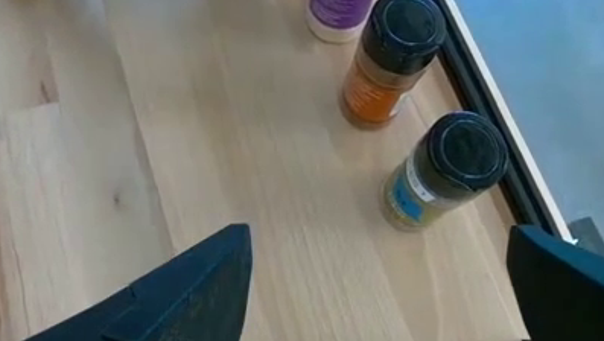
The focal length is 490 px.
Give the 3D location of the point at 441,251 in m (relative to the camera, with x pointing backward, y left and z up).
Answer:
(-0.338, -0.098, -0.056)

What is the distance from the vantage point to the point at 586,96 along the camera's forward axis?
4.519 ft

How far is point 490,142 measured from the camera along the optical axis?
249mm

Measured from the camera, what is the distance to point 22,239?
357mm

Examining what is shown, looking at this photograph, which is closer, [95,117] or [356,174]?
[356,174]

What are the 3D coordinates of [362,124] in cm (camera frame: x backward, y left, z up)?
(-35.4, -4.5, 3.3)

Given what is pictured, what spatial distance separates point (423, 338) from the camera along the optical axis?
318 mm

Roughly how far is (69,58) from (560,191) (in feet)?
4.057

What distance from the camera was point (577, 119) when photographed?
134.8 centimetres

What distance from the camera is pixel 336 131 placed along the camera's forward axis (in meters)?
0.359

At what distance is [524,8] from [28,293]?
153.3 centimetres

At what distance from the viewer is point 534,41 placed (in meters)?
1.424

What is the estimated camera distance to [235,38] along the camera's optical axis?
1.231 ft

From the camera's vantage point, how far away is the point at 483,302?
329mm

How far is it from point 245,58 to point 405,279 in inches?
7.74

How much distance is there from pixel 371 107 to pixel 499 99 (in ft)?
0.516

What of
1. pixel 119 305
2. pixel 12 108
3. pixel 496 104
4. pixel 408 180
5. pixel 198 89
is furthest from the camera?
pixel 496 104

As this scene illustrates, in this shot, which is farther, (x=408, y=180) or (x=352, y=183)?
(x=352, y=183)

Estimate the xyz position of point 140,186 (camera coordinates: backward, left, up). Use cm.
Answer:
(-37.7, 11.9, -1.2)

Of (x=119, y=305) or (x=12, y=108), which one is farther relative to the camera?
(x=12, y=108)

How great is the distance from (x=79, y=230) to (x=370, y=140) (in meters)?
0.218

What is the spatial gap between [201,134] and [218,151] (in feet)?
0.056

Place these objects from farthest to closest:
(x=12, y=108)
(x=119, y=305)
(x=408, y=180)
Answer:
(x=12, y=108) > (x=408, y=180) > (x=119, y=305)
